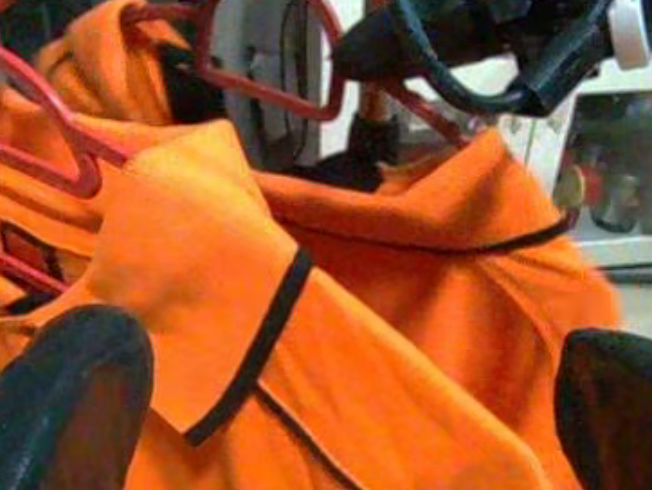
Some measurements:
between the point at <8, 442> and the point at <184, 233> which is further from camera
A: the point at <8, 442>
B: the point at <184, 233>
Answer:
B
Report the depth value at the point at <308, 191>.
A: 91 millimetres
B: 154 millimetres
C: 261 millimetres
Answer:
C
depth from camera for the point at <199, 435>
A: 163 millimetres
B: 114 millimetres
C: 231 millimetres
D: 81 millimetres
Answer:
C
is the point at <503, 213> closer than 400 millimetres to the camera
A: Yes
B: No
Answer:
A
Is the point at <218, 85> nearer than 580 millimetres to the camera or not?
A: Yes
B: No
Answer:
A
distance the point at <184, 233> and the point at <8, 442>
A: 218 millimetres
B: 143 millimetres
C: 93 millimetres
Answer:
B
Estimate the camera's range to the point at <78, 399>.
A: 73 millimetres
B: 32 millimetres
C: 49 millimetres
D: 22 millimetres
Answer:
A
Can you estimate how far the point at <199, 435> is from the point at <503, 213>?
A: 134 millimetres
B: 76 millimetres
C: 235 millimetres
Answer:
A
